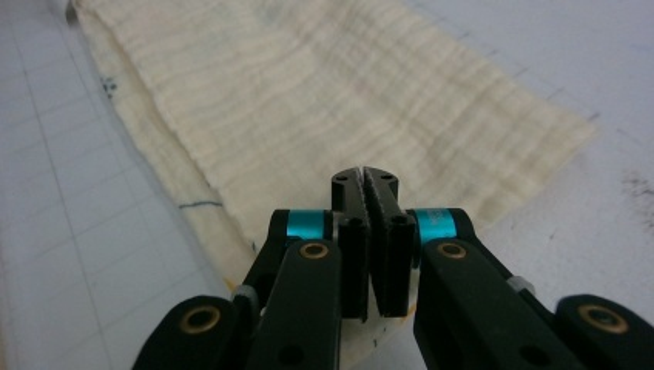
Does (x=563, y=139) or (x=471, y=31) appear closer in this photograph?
(x=563, y=139)

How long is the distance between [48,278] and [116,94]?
3.69 inches

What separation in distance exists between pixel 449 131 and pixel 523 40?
8.8 centimetres

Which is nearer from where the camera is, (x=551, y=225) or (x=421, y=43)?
(x=551, y=225)

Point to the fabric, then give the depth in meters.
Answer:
[309,116], 0.155 meters

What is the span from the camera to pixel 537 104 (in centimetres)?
15.7

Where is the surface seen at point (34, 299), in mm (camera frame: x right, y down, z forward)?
(-97, 39, 111)

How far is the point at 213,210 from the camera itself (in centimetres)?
12.9

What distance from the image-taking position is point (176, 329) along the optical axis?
5.3 centimetres

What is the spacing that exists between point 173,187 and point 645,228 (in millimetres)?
179

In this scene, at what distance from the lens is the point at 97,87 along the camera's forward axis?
0.560ft

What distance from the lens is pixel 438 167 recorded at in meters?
0.138

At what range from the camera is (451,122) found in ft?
0.497

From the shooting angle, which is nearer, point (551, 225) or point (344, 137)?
point (551, 225)

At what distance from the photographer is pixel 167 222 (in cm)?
12.6

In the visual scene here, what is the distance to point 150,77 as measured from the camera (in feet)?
0.571

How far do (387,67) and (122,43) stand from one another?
15.2 cm

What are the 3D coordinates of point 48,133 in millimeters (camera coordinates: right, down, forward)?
(-128, -24, 153)
